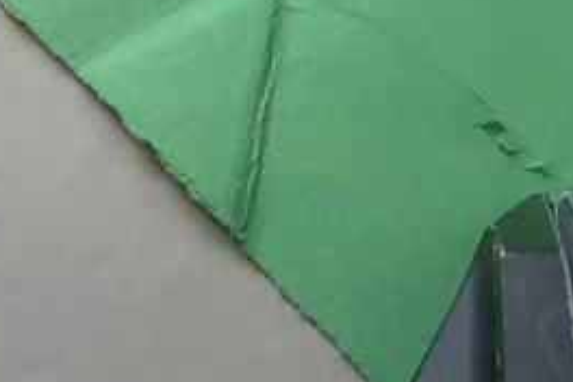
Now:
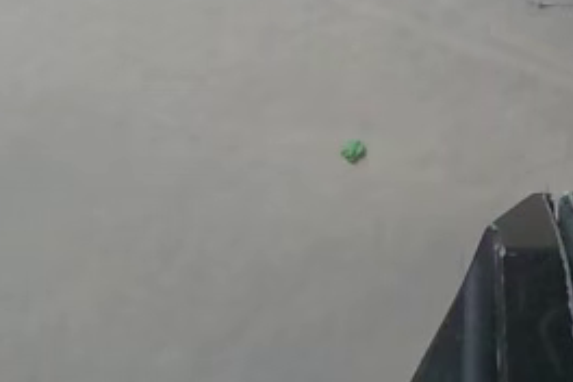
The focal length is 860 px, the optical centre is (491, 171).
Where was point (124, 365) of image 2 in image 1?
[195, 65]
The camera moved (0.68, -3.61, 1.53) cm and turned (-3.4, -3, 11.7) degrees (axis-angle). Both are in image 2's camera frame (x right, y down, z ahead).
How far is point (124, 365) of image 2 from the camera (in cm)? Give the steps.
Match in image 1: (195, 65)
Lens distortion: small
Without the rotation = (195, 65) rotated by (3.4, 3, -11.7) degrees = (222, 73)
Shift in y = 73 - 365 = -292 px
Pixels from centre = 73 - 171 = -98 px
Depth = (focal length · move down - pixels from centre · move ahead) / shift = (860 · (-3.61) - (-98) · 1.53) / (-292) = (-3104.6 - (-149.94)) / (-292) = -2954.66 / (-292) = 10.1 cm
